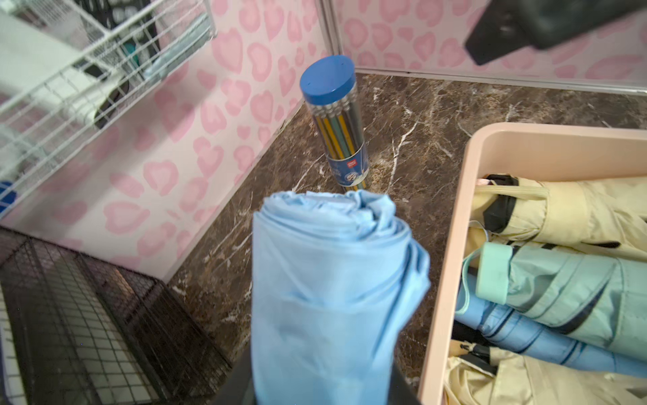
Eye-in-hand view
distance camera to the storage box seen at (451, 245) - 0.193 m
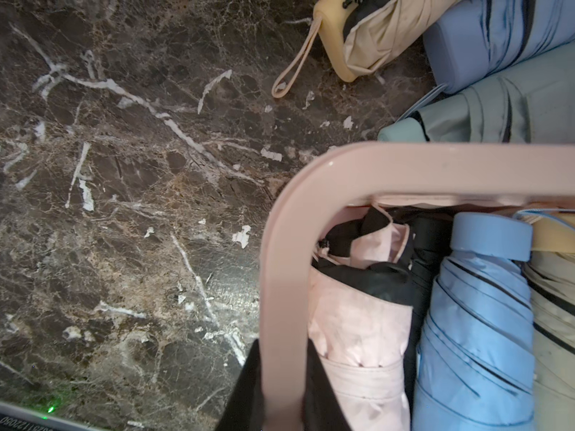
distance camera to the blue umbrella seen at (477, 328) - 0.136 m
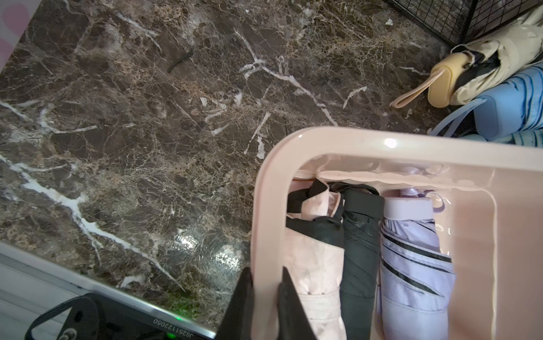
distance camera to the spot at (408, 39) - 0.251 m
